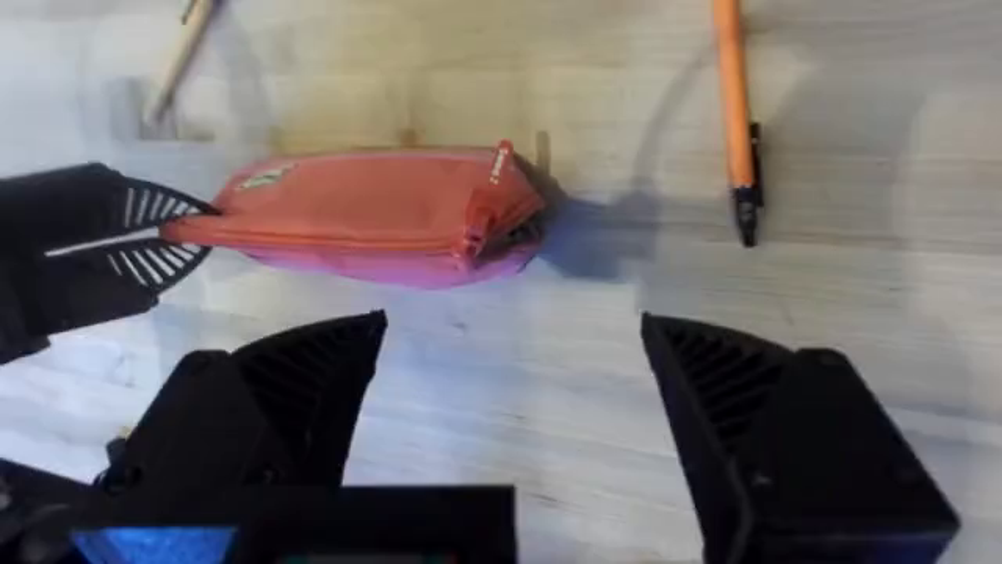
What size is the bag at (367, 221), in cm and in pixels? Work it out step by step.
Actual size ≈ 22.2 cm
Opposite edges: (161, 235), (543, 210)
Size in the image = √((543 − 161)² + (235 − 210)²) = 383 px
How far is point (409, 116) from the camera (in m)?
0.363
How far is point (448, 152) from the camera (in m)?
0.329
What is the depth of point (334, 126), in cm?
38.3
